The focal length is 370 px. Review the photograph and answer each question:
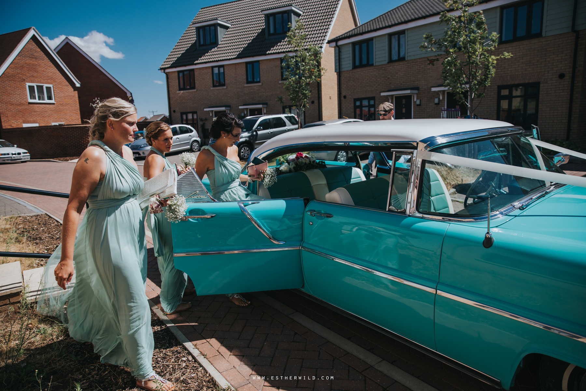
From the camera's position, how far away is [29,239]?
6.20 metres

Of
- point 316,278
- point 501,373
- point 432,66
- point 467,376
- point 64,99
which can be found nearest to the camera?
point 501,373

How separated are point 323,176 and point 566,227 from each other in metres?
2.55

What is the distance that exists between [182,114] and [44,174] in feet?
52.0

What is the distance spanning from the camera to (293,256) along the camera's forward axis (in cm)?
329

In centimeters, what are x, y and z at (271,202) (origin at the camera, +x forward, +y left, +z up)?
(332, 19, -7)

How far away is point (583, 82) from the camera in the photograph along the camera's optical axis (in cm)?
1406

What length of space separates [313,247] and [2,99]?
3072 cm

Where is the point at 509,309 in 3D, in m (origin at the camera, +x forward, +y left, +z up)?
(2.03, -1.19, -0.62)

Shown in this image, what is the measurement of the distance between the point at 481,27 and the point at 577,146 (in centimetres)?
630

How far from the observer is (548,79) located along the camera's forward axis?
14852 mm

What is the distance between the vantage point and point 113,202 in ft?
8.45

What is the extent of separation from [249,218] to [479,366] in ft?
6.55

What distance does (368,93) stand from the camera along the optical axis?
69.3ft

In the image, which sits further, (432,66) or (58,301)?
(432,66)

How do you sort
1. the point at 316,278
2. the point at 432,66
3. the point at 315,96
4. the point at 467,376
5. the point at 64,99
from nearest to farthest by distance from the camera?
1. the point at 467,376
2. the point at 316,278
3. the point at 432,66
4. the point at 315,96
5. the point at 64,99

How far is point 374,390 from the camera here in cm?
257

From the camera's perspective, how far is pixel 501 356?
6.84 ft

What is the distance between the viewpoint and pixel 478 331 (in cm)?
217

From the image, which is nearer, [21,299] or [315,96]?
[21,299]

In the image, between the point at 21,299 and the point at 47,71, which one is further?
the point at 47,71

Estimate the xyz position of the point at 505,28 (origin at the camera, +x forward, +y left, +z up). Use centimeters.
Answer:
(1592, -916, 717)

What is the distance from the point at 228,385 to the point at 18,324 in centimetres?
236
